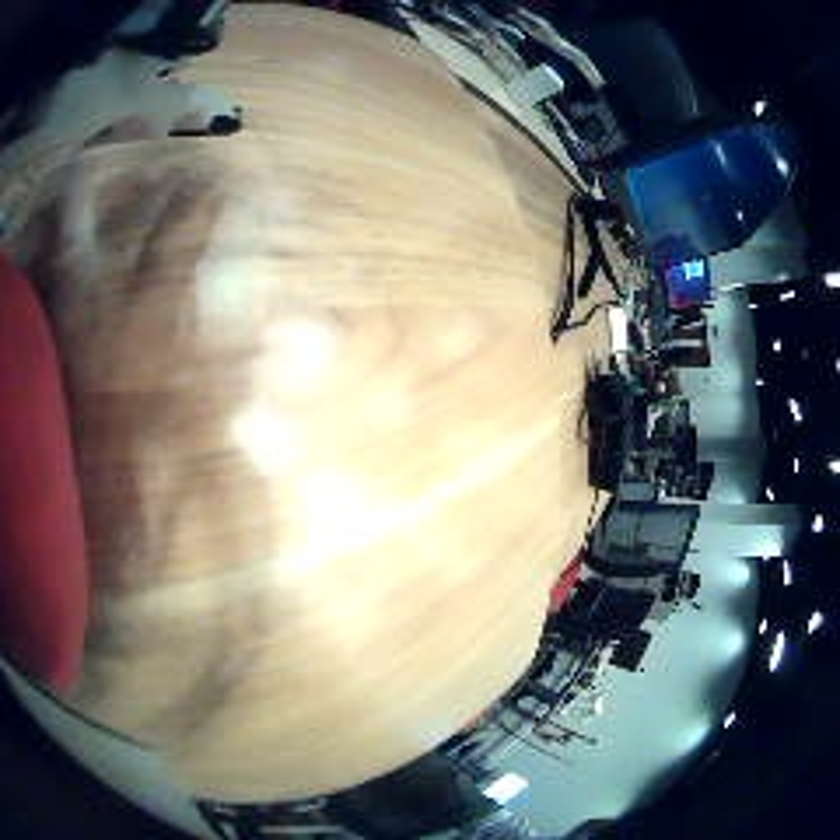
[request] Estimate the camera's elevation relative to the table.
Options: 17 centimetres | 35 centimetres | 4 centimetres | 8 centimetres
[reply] 8 centimetres
